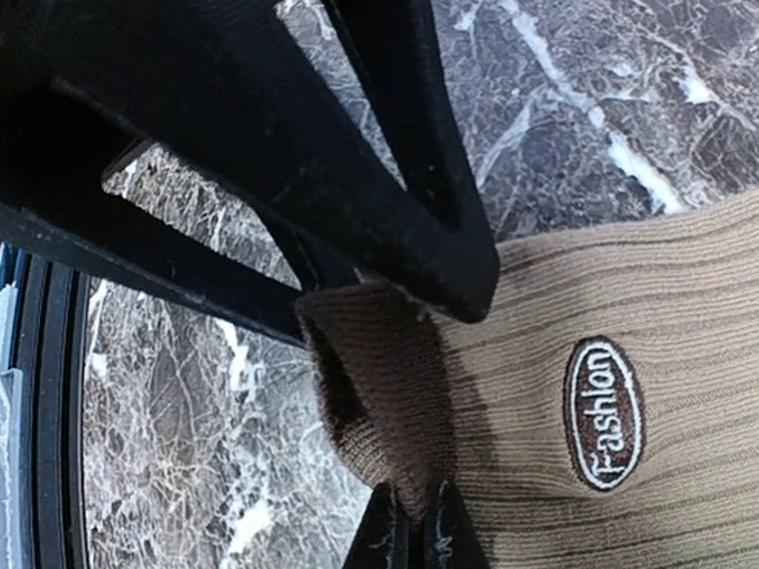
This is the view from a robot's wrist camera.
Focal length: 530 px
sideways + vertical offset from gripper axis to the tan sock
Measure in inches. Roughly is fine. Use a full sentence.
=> To line the gripper up with the tan sock, it should move 2 in to the right and 1 in up.
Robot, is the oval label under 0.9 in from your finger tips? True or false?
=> false
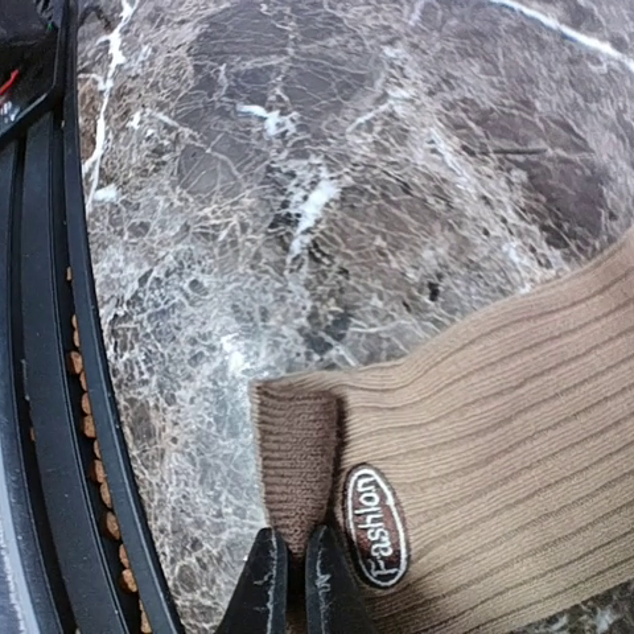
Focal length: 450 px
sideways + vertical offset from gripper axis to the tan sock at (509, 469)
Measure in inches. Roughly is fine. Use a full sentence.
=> To line the gripper up with the tan sock, it should move 2 in to the right and 1 in up.
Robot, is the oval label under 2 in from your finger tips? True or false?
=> true
